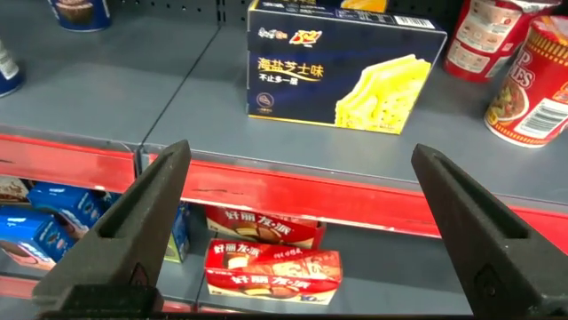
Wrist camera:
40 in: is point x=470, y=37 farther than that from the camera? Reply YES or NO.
NO
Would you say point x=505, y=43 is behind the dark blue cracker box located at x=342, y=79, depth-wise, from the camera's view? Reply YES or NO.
YES
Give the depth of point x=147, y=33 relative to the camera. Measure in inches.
16.8 in
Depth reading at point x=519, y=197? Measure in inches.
10.5 in
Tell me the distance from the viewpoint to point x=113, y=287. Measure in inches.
2.4 in
